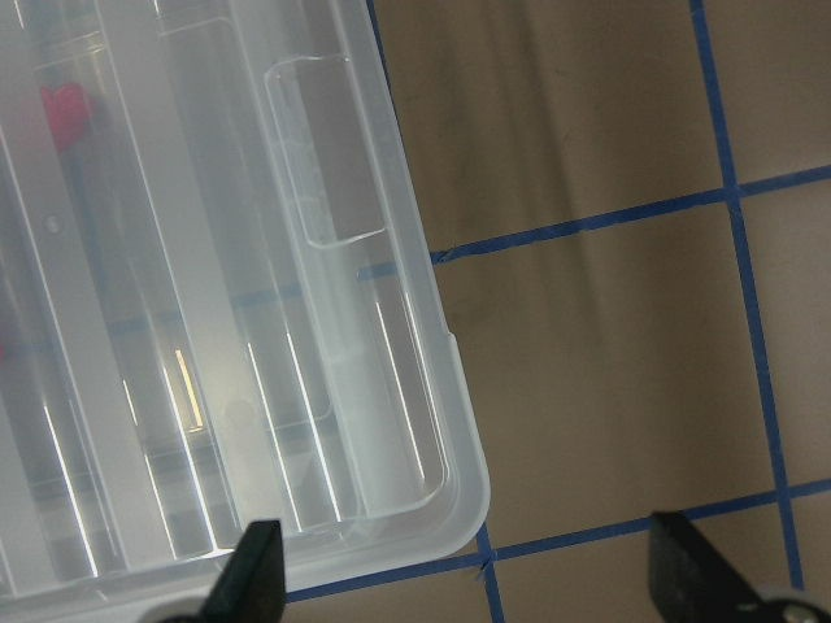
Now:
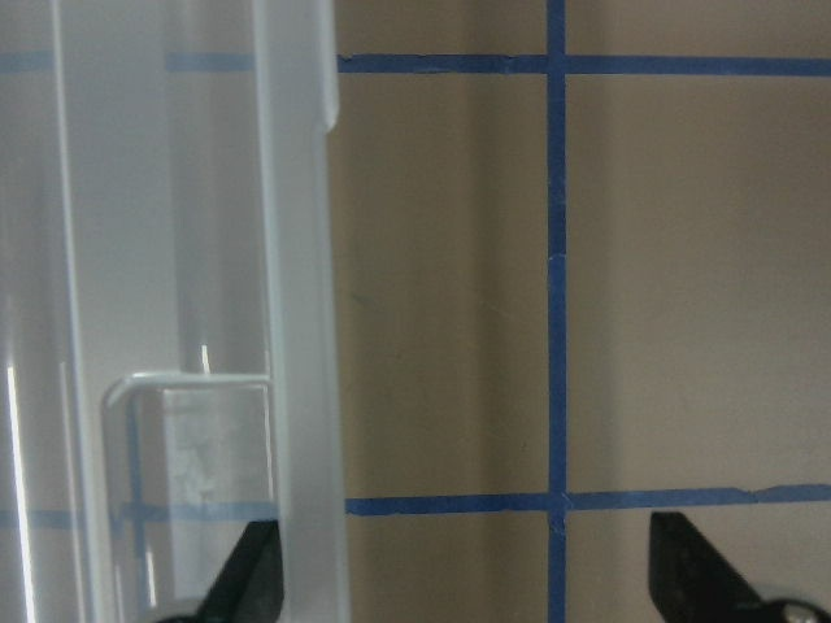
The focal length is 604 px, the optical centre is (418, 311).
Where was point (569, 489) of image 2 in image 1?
[739, 182]
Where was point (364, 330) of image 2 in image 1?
[569, 94]
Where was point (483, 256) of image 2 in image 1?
[645, 22]
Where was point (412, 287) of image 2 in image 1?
[598, 55]
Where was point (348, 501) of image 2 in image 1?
[577, 222]
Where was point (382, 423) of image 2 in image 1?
[594, 160]
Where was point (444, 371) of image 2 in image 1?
[632, 112]
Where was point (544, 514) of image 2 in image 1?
[724, 203]
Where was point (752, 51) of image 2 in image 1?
out of view
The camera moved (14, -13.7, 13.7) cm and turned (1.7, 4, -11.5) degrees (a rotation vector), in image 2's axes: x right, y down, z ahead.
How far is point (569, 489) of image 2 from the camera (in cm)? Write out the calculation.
In image 1: (739, 182)
Lens distortion: small
Corrected for the turn = (739, 182) rotated by (-1.7, -4, 11.5) degrees = (702, 264)
Shift in y = 264 − 489 = -225 px
Pixels from centre = 264 − 311 = -47 px
Depth = (focal length × move down − pixels from centre × move ahead) ÷ shift = (604 × (-13.7) − (-47) × 13.7) ÷ (-225) = (-8274.8 − (-643.9)) ÷ (-225) = -7630.9 ÷ (-225) = 33.9 cm
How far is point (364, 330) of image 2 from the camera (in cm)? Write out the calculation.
In image 1: (569, 94)
Lens distortion: small
Corrected for the turn = (569, 94) rotated by (-1.7, -4, 11.5) degrees = (561, 147)
Shift in x = 561 − 364 = 197 px
Pixels from centre = 561 − 418 = 143 px
Depth = (focal length × move right − pixels from centre × move ahead) ÷ shift = (604 × 14 − 143 × 13.7) ÷ 197 = (8456 − 1959.1) ÷ 197 = 6496.9 ÷ 197 = 33.0 cm
